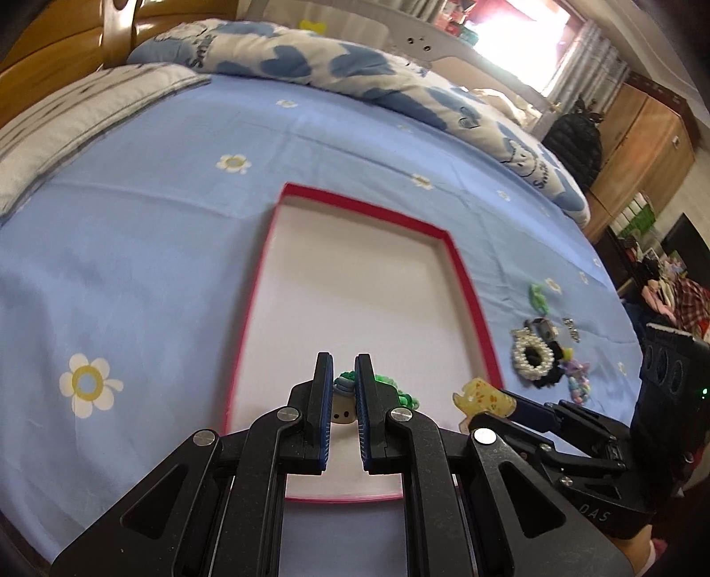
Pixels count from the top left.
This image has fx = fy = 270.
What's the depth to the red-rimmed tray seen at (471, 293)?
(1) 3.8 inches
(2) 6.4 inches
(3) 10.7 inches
3
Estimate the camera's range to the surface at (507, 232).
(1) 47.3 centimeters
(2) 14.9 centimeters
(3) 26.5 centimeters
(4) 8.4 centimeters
1
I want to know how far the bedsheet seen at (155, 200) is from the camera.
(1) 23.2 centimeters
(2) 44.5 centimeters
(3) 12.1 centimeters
1
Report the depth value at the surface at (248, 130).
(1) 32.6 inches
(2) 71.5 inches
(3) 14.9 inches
3
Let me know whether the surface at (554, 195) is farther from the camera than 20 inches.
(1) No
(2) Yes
2
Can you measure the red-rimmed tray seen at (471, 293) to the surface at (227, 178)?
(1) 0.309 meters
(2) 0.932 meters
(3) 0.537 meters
1
